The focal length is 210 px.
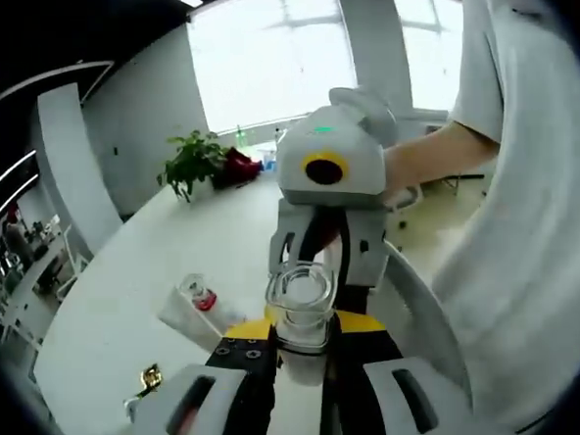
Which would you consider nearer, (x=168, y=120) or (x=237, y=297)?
(x=237, y=297)

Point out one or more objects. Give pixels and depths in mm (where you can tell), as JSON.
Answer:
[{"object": "tube", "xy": [202, 299], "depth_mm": 294}, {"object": "potted plant", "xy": [201, 163], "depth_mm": 875}, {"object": "white shirt", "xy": [526, 229]}]

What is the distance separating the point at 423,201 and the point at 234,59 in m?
2.621

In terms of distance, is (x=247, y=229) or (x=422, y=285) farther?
(x=247, y=229)

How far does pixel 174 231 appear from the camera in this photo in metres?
0.784

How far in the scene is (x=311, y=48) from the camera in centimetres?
169.6

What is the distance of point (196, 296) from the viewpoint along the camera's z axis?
286 millimetres

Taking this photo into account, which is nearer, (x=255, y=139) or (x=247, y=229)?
(x=247, y=229)

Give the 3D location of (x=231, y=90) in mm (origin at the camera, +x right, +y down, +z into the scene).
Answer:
(-680, -1461, 2009)

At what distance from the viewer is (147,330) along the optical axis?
1.256ft

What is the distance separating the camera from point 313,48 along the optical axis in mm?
1694

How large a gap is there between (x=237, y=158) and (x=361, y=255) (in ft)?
3.340

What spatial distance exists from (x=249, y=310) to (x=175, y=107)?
265.3 cm

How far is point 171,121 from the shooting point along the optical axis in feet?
7.077

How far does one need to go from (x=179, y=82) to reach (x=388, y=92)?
245.9 cm

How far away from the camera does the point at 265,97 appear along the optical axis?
206.0 cm

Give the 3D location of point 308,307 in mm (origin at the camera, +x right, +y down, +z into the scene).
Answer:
(8, 39, 83)

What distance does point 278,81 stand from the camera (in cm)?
194.8
